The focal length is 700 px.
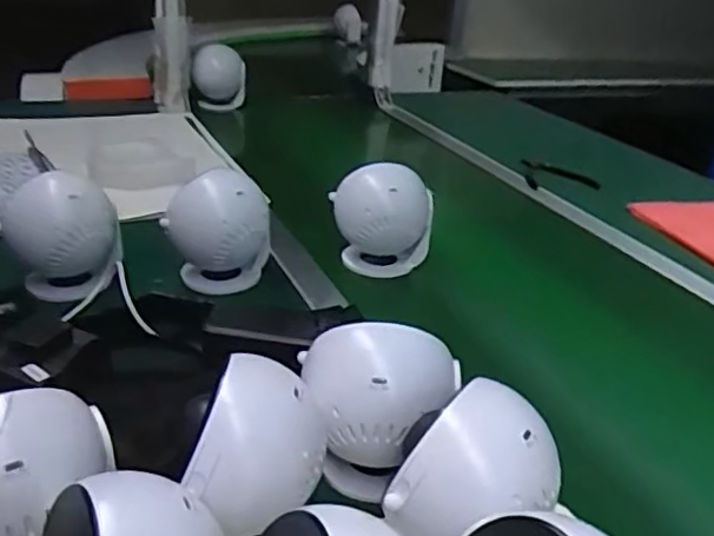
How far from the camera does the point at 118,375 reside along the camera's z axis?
1.891 ft

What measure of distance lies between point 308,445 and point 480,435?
0.327ft

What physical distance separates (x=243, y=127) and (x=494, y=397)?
3.867 ft

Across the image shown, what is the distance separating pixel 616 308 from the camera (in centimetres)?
91.9

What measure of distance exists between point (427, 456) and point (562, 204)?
79.8 cm

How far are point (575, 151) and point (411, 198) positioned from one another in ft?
3.462

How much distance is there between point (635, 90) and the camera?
2127 mm

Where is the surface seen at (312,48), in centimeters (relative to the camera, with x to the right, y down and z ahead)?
(-14.8, -73.4, 235.2)

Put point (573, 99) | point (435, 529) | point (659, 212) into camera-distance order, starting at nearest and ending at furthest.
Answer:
point (435, 529) → point (659, 212) → point (573, 99)

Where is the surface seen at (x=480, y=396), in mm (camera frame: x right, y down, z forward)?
(71, 74, 407)

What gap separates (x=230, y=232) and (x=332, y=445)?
1.010ft

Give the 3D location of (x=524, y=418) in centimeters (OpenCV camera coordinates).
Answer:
(9.5, 8.5, 39.8)

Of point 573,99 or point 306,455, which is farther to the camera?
point 573,99

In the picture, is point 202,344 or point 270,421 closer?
point 270,421

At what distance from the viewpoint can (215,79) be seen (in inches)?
56.45

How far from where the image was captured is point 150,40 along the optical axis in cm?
154.2

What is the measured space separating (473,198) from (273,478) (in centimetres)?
81.5

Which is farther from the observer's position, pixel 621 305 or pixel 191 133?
pixel 191 133

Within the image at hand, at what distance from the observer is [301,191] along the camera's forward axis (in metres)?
1.511

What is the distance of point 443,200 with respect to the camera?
3.754ft

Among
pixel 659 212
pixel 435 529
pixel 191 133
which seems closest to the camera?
pixel 435 529

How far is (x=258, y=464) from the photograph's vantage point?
1.307ft

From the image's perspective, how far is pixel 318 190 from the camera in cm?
151.0
